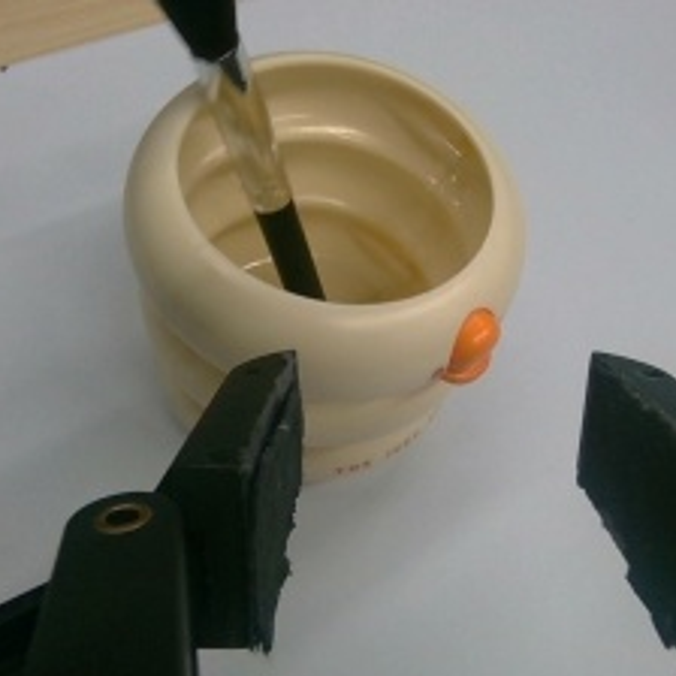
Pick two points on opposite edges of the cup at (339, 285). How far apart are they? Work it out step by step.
True size ≈ 12.2 cm
Edge pixels: (282, 56), (383, 460)
Size in the image = sqrt((383 - 282)^2 + (460 - 56)^2) = 416 px
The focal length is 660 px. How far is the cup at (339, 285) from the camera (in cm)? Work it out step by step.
Depth = focal length * true size / size in the image = 660 * 12.2 / 416 = 19.4 cm
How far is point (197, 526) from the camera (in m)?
0.073
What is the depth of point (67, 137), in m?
0.270
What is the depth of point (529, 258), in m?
0.292
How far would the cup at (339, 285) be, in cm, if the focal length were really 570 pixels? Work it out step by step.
Depth = focal length * true size / size in the image = 570 * 12.2 / 416 = 16.7 cm
